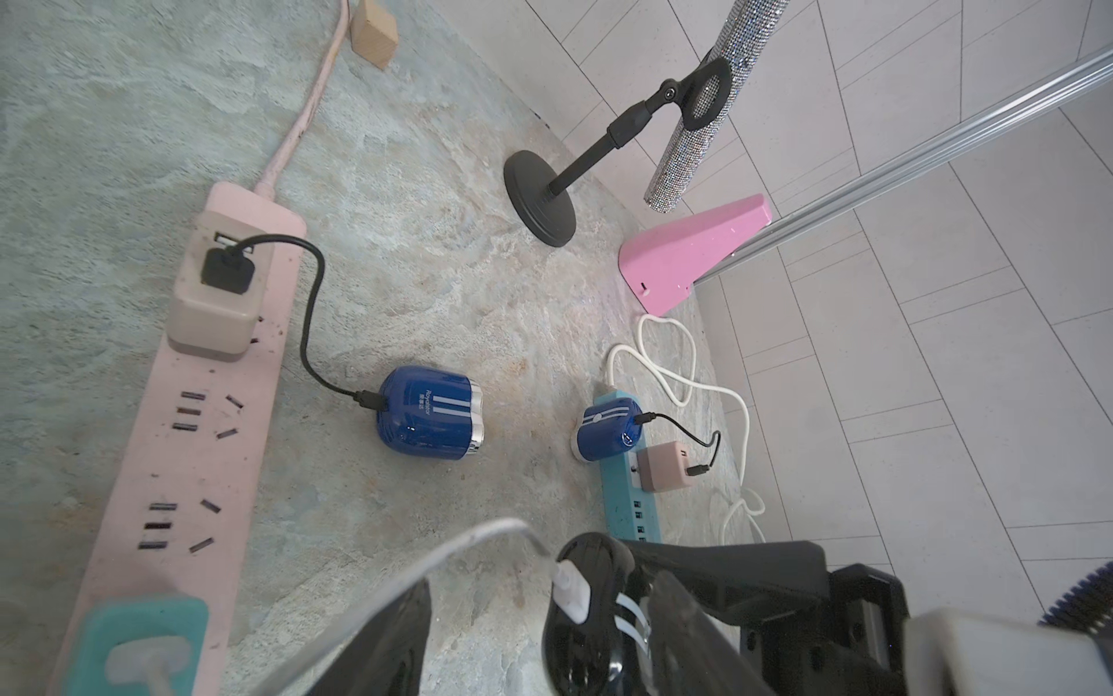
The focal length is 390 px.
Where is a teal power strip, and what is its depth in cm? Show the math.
Pixel: (628, 503)
Edge pixels: (603, 498), (644, 491)
Size in the image = √((644 - 603)² + (498 - 491)²) = 42 px
Physical size ≈ 4.2 cm
Depth = focal length · physical size / size in the image = 390 · 4.2 / 42 = 39.0 cm
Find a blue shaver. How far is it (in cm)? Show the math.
Pixel: (608, 433)
Edge pixels: (571, 440), (635, 421)
Size in the image = √((635 - 571)² + (440 - 421)²) = 67 px
Physical size ≈ 6.6 cm
Depth = focal length · physical size / size in the image = 390 · 6.6 / 67 = 38.4 cm
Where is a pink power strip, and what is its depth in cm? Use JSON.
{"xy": [175, 525], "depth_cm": 15.8}
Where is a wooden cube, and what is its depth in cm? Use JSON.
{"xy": [373, 22], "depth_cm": 32.1}
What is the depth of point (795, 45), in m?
0.551
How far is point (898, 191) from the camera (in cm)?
75.3
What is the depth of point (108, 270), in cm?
17.3
